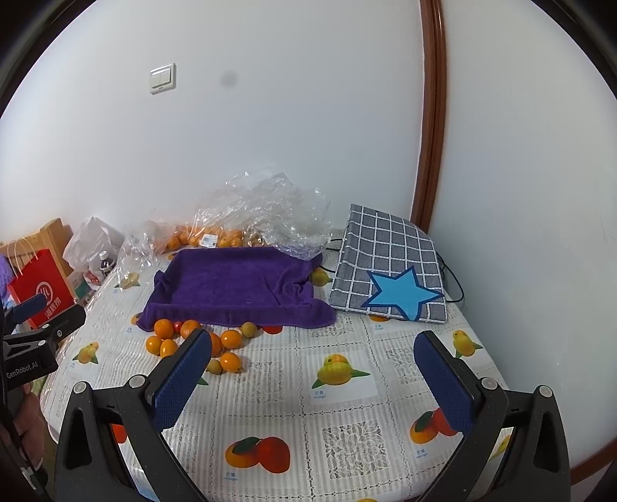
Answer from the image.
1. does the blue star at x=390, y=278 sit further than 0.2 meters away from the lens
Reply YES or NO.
YES
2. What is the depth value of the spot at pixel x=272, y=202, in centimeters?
It's roughly 59.7 centimeters from the lens.
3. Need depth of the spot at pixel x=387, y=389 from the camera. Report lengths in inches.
12.0 inches or so.
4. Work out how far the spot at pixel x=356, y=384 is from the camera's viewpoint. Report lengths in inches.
Looks like 12.4 inches.
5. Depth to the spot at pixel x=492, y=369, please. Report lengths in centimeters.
Looks like 30.8 centimeters.
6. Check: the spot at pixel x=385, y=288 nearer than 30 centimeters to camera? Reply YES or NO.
NO
